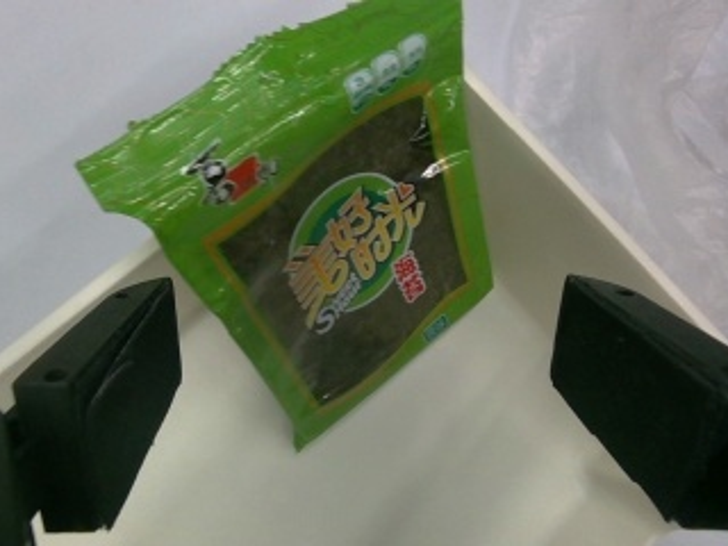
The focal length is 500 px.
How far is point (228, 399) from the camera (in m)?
0.218
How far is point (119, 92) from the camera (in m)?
0.239
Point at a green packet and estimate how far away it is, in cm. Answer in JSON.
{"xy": [296, 176], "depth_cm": 14.0}
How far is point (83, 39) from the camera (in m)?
0.241
